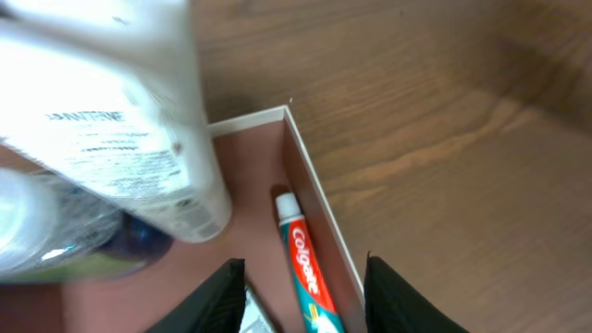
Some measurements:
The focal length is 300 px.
forward gap from the jaw tips along the tool axis to the bottle seen at (x=114, y=107) (m) = 0.009
the bottle seen at (x=114, y=107) sideways distance from gripper (m; count right as positive) = -0.049
the toothpaste seen at (x=319, y=314) fingertip range (m) = 0.135
the bottle seen at (x=114, y=107) offset above or below gripper aim (wrist camera) (m; positive means down) = -0.051
